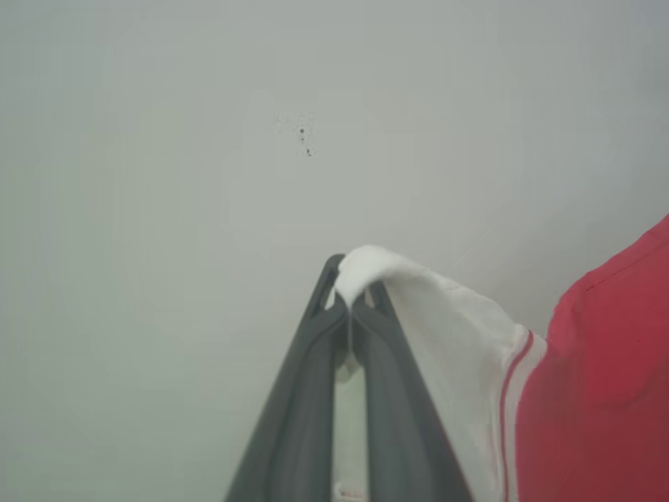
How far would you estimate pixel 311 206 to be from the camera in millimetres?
543

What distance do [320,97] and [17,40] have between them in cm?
39.7

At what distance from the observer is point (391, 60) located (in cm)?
50.7

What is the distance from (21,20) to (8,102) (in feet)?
0.350

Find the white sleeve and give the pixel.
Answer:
(436,310)

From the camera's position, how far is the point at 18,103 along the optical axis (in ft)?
1.445

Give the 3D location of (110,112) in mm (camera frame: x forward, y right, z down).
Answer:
(459, -293, -182)

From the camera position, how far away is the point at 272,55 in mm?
479

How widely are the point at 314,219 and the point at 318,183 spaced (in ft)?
0.184

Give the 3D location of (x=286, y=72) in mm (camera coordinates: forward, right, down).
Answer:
(485, -67, -256)

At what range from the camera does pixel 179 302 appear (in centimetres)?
54.7

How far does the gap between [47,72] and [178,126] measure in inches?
6.66

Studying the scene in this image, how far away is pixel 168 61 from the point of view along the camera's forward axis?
1.515ft

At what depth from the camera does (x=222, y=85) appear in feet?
1.552

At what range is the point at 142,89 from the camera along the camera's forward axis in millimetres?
461
